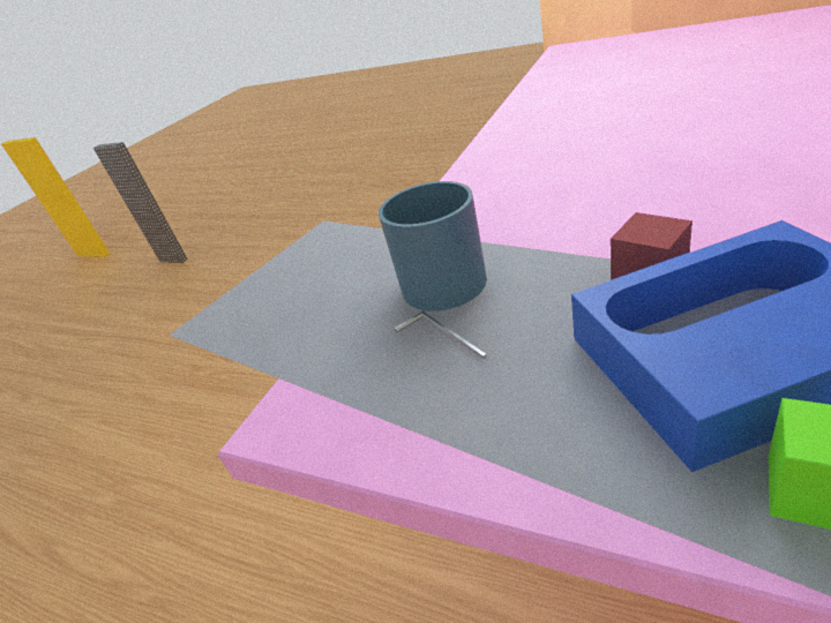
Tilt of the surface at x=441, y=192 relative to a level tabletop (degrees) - 90 degrees
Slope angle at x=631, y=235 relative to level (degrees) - 1 degree
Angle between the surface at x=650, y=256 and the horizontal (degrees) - 90 degrees
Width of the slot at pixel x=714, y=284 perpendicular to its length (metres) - 0.049 metres
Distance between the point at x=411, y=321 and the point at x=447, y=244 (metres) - 0.069 metres
